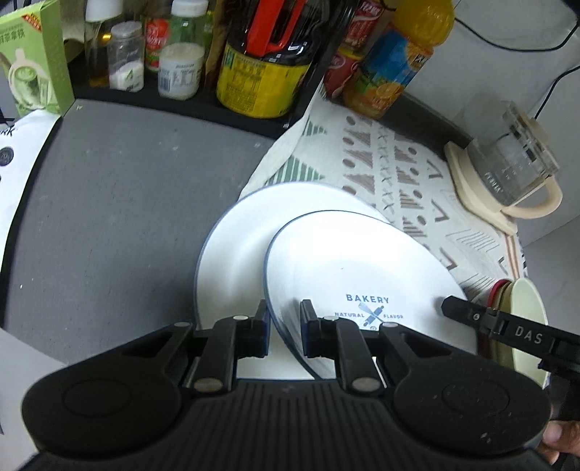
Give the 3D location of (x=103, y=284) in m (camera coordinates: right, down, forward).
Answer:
(-0.163, 0.038, 0.197)

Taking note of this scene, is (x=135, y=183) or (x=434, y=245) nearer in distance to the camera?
(x=135, y=183)

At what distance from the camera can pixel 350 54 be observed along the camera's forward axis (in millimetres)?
326

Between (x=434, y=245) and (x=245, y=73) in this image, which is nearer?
(x=245, y=73)

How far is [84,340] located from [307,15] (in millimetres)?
367

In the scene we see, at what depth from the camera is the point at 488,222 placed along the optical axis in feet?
1.420

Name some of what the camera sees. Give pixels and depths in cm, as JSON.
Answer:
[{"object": "kettle", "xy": [507, 170], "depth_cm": 33.4}]

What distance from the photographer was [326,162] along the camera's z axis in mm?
332

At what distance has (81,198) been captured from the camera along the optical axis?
216mm

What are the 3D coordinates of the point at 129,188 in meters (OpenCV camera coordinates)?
(-0.162, -0.054, 0.238)

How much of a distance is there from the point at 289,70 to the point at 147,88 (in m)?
0.196

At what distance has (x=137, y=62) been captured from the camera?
0.238 metres

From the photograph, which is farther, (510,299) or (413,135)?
(413,135)

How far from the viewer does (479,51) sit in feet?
0.985

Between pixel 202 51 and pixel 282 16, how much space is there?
0.367 ft

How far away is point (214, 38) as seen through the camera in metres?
0.244

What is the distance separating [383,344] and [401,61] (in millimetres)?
384

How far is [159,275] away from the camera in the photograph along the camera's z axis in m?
0.218
